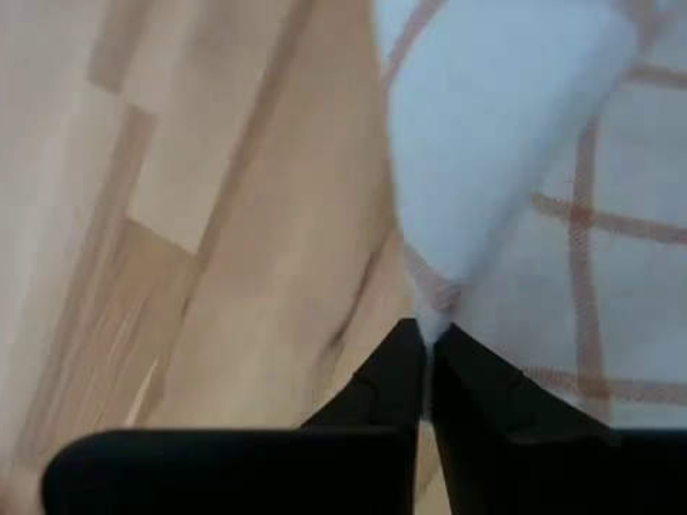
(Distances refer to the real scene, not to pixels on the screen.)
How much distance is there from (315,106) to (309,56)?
0.071ft

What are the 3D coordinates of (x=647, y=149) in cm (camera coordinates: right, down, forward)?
(11.7, -4.2, 16.7)

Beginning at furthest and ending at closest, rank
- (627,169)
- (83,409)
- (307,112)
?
(83,409)
(307,112)
(627,169)

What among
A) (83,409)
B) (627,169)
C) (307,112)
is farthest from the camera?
(83,409)

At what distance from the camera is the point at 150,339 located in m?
0.255

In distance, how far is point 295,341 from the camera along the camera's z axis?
22.7 centimetres

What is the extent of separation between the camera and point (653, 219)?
0.558 ft

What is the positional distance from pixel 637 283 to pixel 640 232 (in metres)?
0.021

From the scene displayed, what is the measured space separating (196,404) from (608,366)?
20.2cm

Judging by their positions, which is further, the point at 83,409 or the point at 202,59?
the point at 83,409

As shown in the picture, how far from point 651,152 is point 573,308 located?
6.8 cm

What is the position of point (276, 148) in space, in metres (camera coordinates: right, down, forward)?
(-0.030, -0.050, 0.217)

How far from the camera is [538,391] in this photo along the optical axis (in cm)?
6.8

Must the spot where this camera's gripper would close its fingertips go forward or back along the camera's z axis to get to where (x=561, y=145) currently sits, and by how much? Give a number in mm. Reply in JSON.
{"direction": "forward", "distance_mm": 69}

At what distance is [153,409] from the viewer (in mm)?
261

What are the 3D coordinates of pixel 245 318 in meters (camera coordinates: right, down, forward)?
(-0.048, 0.030, 0.234)

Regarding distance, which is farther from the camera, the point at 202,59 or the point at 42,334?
the point at 42,334

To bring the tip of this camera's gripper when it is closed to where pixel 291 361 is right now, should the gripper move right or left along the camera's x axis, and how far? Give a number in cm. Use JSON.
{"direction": "left", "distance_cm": 4.5}

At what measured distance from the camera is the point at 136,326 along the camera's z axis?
0.842 feet

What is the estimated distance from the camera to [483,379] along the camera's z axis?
71mm

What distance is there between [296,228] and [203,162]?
57mm

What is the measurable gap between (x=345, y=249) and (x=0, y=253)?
0.682ft

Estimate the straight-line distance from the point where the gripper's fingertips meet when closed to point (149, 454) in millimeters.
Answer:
80

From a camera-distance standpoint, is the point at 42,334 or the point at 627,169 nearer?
the point at 627,169

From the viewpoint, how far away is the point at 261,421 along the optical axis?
24.0cm

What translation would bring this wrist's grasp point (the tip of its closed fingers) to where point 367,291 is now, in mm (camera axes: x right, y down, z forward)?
(-9, -5, 104)

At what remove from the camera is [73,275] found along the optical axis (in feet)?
0.871
